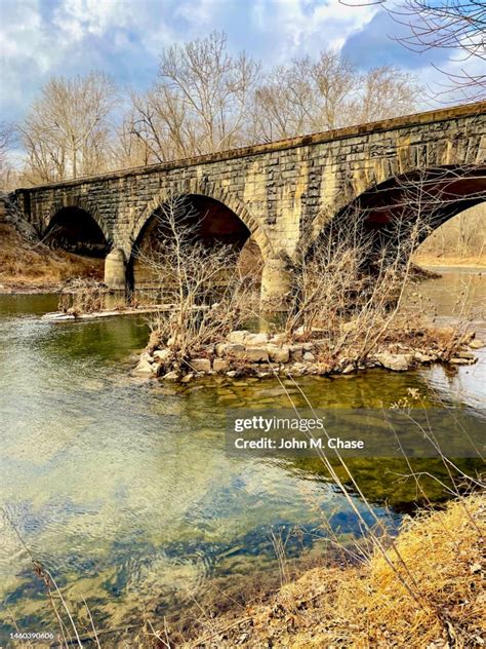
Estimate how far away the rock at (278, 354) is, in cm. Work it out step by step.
Edge pixels: (267, 353), (289, 353)
Physical size: about 37.2 cm
Size in the image = 289 - 267 = 22 px
Focal length: about 480 px
Distance from the camera = focal length * physical size / size in the image = 480 * 37.2 / 22 = 811.6 cm
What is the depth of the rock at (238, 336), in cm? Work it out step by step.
Edge pixels: (227, 335), (246, 337)
Physical size: about 34.0 cm
Size in the image = sqrt((246 - 227)^2 + (337 - 335)^2) = 19 px
Distance from the camera = focal length * physical size / size in the image = 480 * 34.0 / 19 = 858.9 cm
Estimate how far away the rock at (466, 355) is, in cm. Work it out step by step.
Edge pixels: (456, 356), (476, 357)
Physical size: about 34.7 cm
Size in the image = sqrt((476 - 456)^2 + (357 - 356)^2) = 20 px
Distance from the camera = focal length * physical size / size in the image = 480 * 34.7 / 20 = 832.8 cm
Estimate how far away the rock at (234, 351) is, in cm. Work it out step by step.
Edge pixels: (224, 349), (244, 352)
Physical size: about 34.0 cm
Size in the image = sqrt((244 - 224)^2 + (352 - 349)^2) = 20 px
Distance from the camera = focal length * physical size / size in the image = 480 * 34.0 / 20 = 816.0 cm
